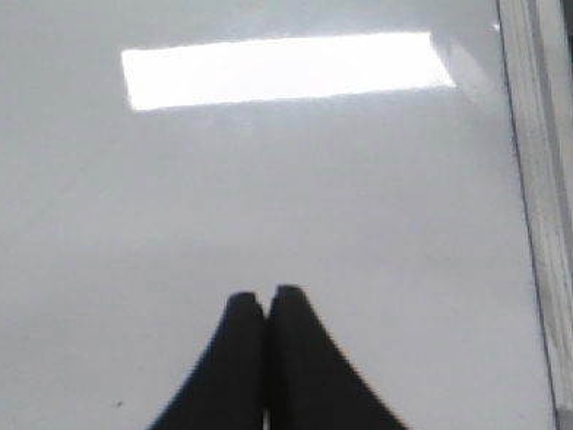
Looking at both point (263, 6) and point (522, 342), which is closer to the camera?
point (522, 342)

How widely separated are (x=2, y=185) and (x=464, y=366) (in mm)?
148

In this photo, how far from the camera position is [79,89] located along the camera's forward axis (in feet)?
0.76

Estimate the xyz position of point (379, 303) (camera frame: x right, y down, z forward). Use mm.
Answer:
(27, 25, 211)

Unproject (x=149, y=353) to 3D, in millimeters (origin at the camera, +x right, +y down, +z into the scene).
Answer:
(-39, 39, 207)

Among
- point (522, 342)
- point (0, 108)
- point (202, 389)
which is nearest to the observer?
point (202, 389)

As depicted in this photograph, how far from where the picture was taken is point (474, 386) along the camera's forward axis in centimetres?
20.3

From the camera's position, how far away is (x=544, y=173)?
0.722 feet

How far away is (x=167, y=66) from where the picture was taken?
0.24 metres

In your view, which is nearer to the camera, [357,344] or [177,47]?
[357,344]

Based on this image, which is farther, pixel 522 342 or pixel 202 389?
pixel 522 342

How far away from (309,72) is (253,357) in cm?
15.9

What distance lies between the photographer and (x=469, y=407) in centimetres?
20.1

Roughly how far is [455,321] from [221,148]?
0.288 feet

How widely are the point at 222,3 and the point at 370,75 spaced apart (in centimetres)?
5.7

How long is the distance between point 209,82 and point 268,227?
54 mm

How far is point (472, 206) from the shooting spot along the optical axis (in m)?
0.22

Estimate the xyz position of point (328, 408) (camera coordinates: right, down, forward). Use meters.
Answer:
(0.005, 0.021, 0.081)

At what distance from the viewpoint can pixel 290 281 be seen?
0.700 feet

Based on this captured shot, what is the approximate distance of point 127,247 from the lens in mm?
217

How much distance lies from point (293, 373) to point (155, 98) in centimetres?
16.1

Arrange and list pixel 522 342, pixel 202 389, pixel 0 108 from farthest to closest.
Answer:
pixel 0 108, pixel 522 342, pixel 202 389

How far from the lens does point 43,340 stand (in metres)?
0.21
